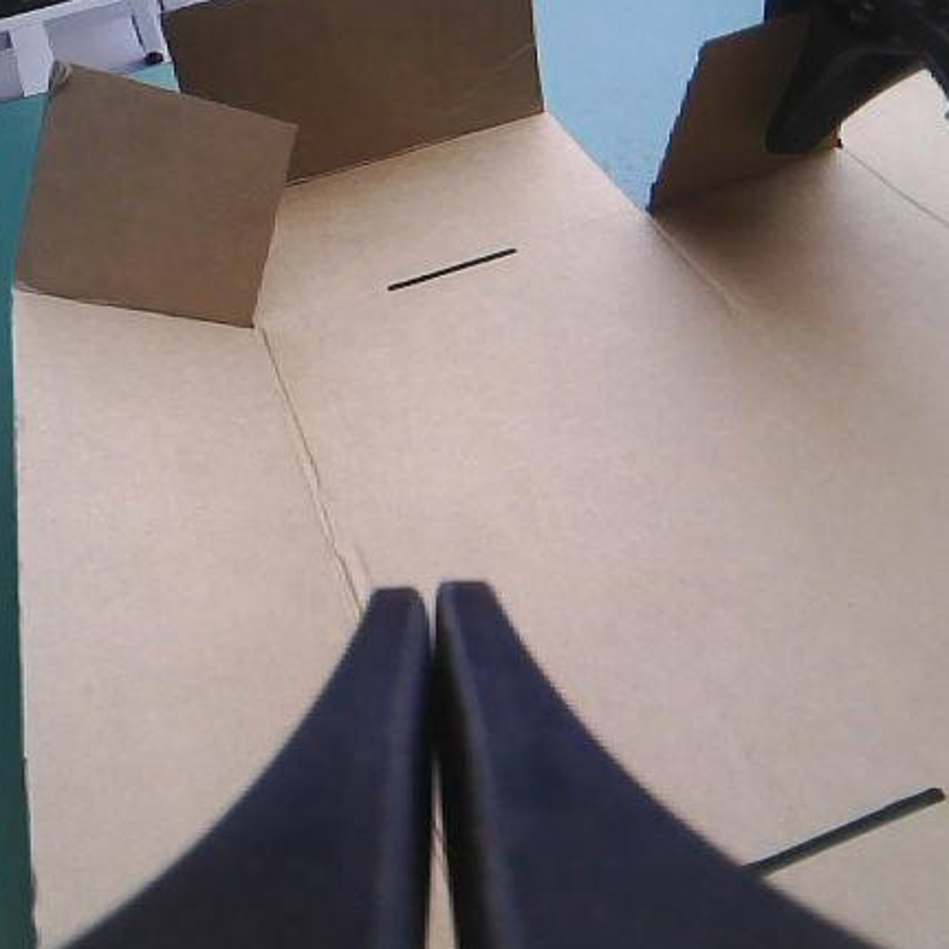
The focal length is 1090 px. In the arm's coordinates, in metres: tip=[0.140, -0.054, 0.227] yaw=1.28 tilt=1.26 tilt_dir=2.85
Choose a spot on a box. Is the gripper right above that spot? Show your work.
Box: pixel (773, 445)
Going straight down, the gripper lands: below the image
Gap right in the image: about 0.116 m
Gap up in the image: about 0.198 m
Image right, in the arm's axes = (cos(yaw), sin(yaw)) = (cos(1.28), sin(1.28)) = (0.287, 0.958)
Image up, in the arm's axes = (-sin(yaw), cos(yaw)) = (-0.958, 0.287)
Move = gap right * image right + gap up * image up = 0.116 * (0.287, 0.958) + 0.198 * (-0.958, 0.287) = (-0.156, 0.168) m
Target = tip + move = (0.140, -0.054) + (-0.156, 0.168) = (-0.016, 0.114) m
Distance to move = sqrt((-0.156)^2 + 0.168^2) = 0.229 m
Lined up (within 0.02 m)? 0.229 >= 0.02, so no
